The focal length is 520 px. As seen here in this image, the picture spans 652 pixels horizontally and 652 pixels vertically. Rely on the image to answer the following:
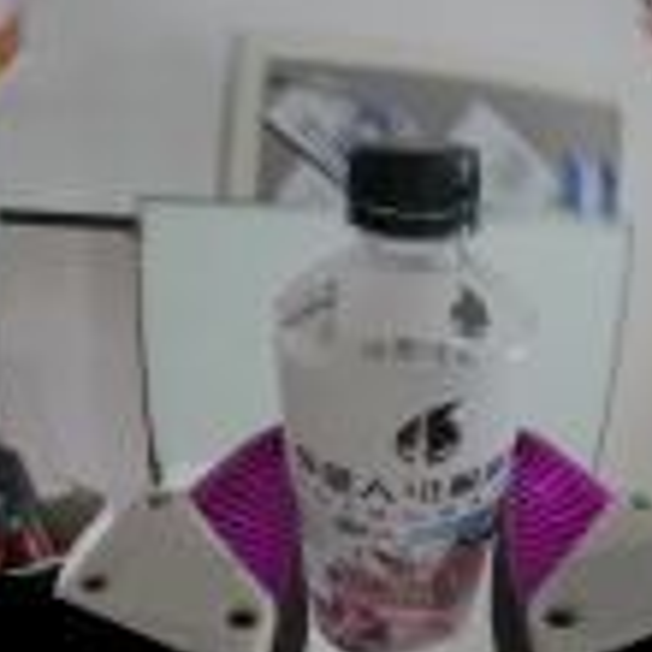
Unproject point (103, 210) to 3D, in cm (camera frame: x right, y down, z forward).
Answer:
(-51.8, -24.0, 109.5)

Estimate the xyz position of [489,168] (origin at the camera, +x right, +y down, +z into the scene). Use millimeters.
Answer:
(387, -369, 1153)

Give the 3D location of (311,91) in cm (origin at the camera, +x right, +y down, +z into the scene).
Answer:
(-4.3, -51.1, 106.5)

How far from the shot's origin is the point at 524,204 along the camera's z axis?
1.186 meters

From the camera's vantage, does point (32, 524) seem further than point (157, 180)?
No

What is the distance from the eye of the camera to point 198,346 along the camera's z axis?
76.1cm

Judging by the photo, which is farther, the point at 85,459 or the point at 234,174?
the point at 85,459

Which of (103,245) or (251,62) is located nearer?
(251,62)

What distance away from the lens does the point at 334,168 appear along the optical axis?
3.668ft

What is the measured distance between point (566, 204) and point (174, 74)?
1.017 m

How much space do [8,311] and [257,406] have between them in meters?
0.781

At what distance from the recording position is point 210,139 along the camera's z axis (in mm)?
1088

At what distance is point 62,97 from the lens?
1.012 metres

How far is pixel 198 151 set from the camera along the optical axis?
109.2cm

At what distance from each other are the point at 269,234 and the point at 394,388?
2.182 feet

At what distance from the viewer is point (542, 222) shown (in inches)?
33.28

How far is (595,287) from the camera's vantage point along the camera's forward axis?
909 mm

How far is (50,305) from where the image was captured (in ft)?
3.730

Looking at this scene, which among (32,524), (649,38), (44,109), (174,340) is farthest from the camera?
(649,38)

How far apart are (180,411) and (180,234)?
272 millimetres

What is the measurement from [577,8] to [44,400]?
1765 mm

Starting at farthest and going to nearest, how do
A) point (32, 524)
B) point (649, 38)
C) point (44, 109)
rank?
point (649, 38), point (44, 109), point (32, 524)

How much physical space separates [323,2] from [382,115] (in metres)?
0.307
